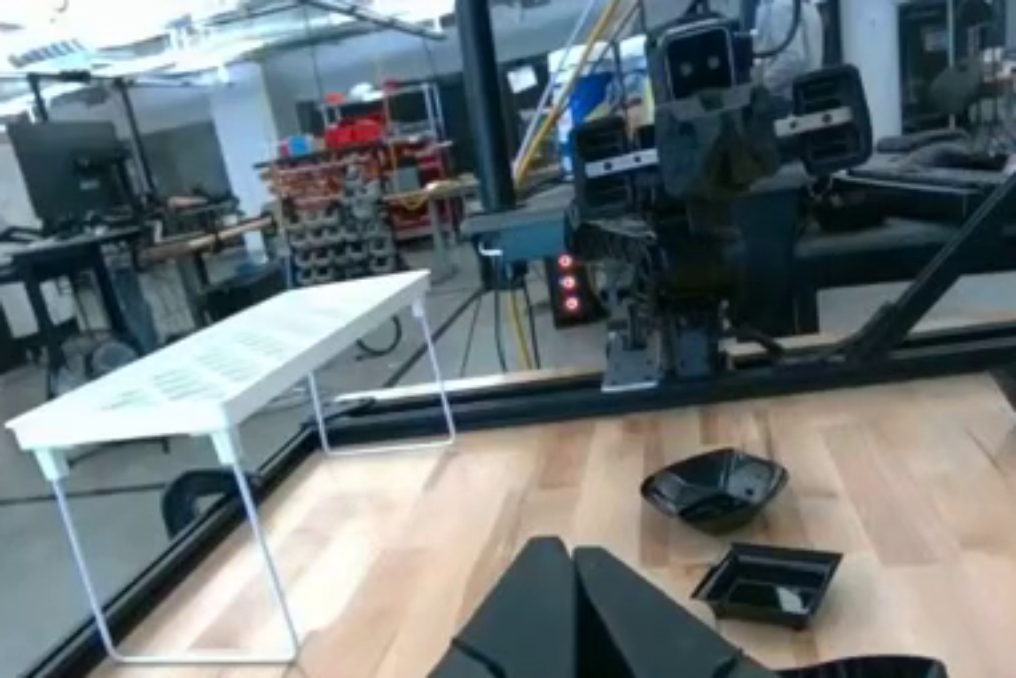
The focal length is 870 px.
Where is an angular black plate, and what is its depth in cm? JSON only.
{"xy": [764, 586], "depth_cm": 42.7}
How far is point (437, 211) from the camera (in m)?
4.084
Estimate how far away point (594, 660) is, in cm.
8.6
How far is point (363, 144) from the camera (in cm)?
407.6
